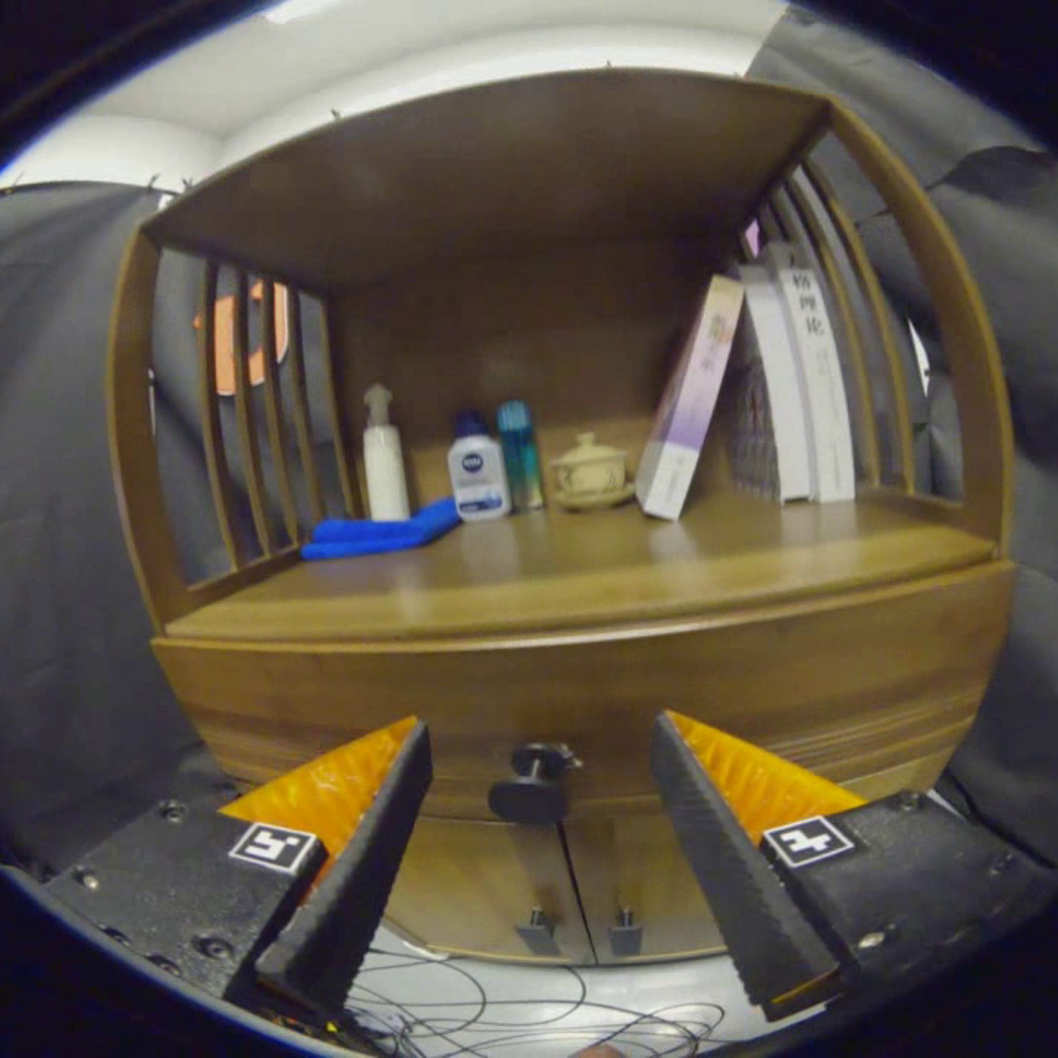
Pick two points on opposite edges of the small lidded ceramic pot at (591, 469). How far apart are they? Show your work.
Actual span ≈ 8.5 cm
Opposite edges: (550, 477), (626, 465)
Apparent span = sqrt((626 - 550)^2 + (477 - 465)^2) = 77 px
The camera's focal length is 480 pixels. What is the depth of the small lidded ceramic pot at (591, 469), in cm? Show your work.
Distance from the camera = focal length * actual span / apparent span = 480 * 8.5 / 77 = 53.0 cm
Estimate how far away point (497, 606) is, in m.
0.234
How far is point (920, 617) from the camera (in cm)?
17.7
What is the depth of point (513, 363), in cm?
55.1
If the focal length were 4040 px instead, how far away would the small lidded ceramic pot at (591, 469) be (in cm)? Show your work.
Distance from the camera = focal length * actual span / apparent span = 4040 * 8.5 / 77 = 446.0 cm
